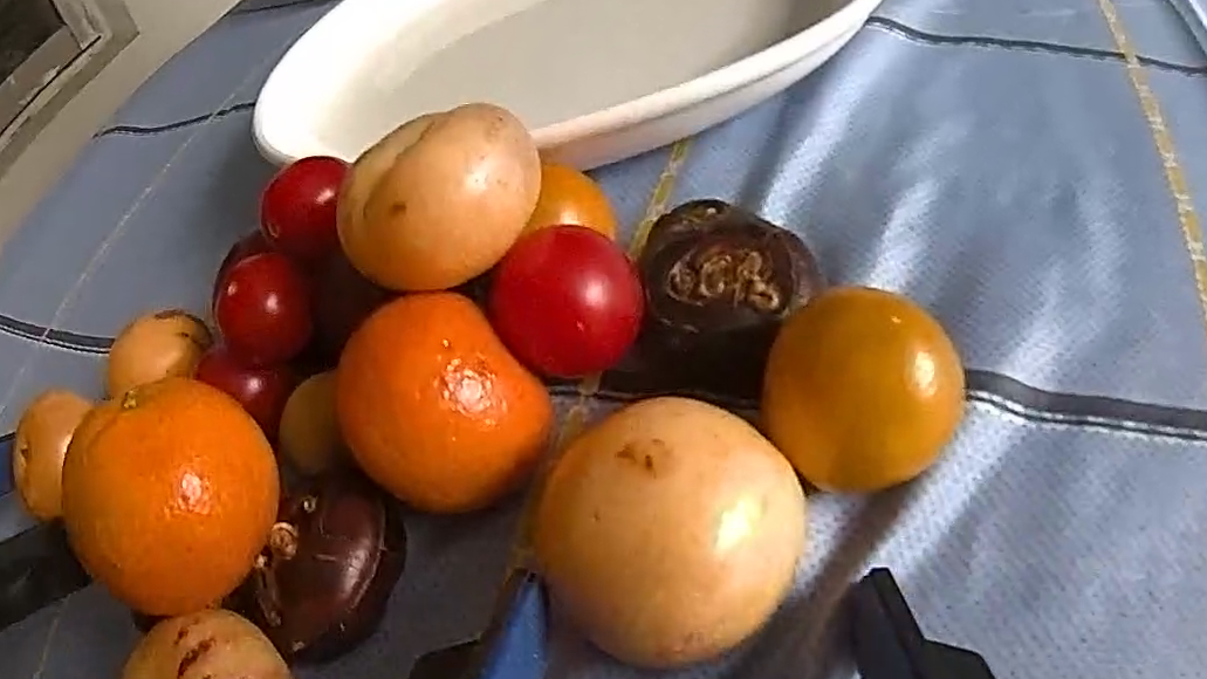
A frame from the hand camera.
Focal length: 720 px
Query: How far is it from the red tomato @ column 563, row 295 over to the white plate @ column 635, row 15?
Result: 7.7in
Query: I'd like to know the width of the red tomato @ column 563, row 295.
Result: 1.2in
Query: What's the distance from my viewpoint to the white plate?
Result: 10.5in
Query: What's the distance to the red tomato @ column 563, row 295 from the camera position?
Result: 5.2in
